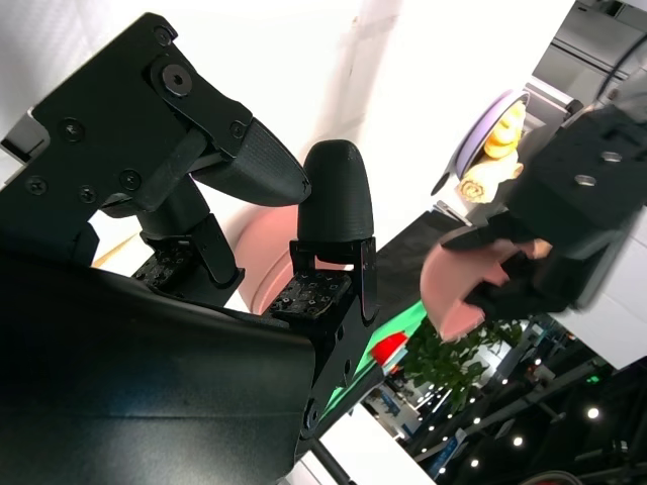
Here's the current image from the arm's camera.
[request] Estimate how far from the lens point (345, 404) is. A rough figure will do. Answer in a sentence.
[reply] Seen from the camera, point (345, 404) lies at a depth of 125 cm.
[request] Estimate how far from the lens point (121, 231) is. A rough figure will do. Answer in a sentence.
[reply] Seen from the camera, point (121, 231) lies at a depth of 26 cm.
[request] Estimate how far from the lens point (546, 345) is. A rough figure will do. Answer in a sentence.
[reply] Seen from the camera, point (546, 345) lies at a depth of 505 cm.
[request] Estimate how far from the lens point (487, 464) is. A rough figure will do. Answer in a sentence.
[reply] Seen from the camera, point (487, 464) lies at a depth of 523 cm.
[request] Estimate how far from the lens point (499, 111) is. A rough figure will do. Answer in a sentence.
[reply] Seen from the camera, point (499, 111) lies at a depth of 65 cm.
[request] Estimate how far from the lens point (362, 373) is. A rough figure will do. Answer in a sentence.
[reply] Seen from the camera, point (362, 373) lies at a depth of 110 cm.
